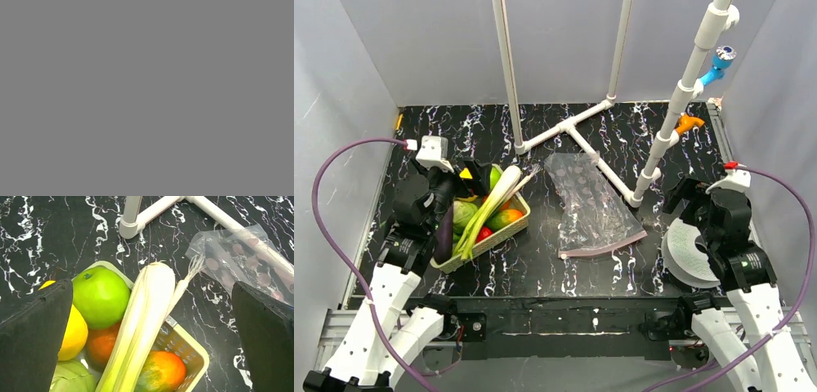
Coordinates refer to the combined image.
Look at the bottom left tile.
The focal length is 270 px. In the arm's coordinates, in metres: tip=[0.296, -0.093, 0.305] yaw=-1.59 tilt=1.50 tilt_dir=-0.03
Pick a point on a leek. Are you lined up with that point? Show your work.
Leek: at (145, 315)
Where the gripper would land, going straight down: (118, 366)
Error right in the image: about 0.025 m
Error up in the image: about 0.052 m
Image right, in the arm's axes = (cos(yaw), sin(yaw)) = (cos(-1.59), sin(-1.59)) = (-0.019, -1.000)
Image up, in the arm's axes = (-sin(yaw), cos(yaw)) = (1.000, -0.019)
Move = error right * image right + error up * image up = 0.025 * (-0.019, -1.000) + 0.052 * (1.000, -0.019) = (0.052, -0.026) m
Target = tip + move = (0.296, -0.093) + (0.052, -0.026) = (0.348, -0.119) m
Length of the move = sqrt(0.052^2 + (-0.026)^2) = 0.058 m
Lined up (within 0.02 m)? 0.058 >= 0.02, so no
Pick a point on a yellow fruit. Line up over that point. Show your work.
Yellow fruit: at (72, 334)
Where the gripper would land, going straight down: (118, 366)
Error right in the image: about -0.053 m
Error up in the image: about 0.028 m
Image right, in the arm's axes = (cos(yaw), sin(yaw)) = (cos(-1.59), sin(-1.59)) = (-0.019, -1.000)
Image up, in the arm's axes = (-sin(yaw), cos(yaw)) = (1.000, -0.019)
Move = error right * image right + error up * image up = -0.053 * (-0.019, -1.000) + 0.028 * (1.000, -0.019) = (0.029, 0.052) m
Target = tip + move = (0.296, -0.093) + (0.029, 0.052) = (0.325, -0.041) m
Length of the move = sqrt(0.029^2 + 0.052^2) = 0.060 m
Already lined up (within 0.02 m)? 0.060 >= 0.02, so no
